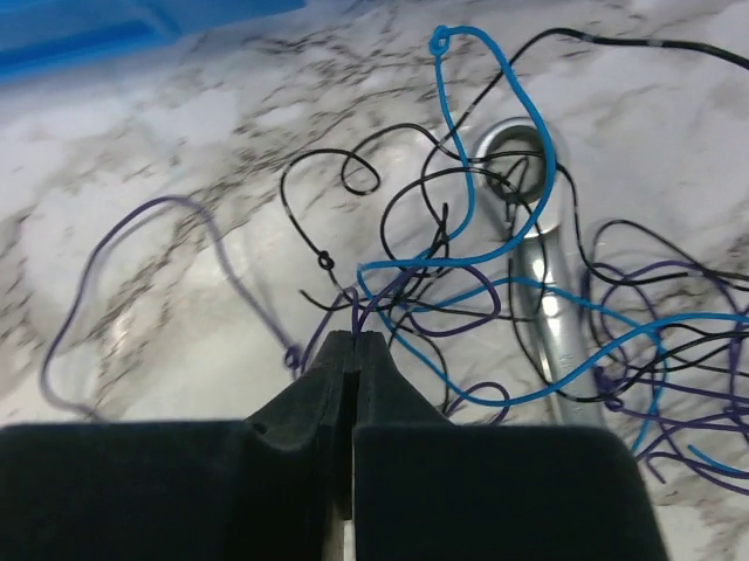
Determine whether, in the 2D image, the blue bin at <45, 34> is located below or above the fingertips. above
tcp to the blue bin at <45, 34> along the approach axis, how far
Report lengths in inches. 2.1
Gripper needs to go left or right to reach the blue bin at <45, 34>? left
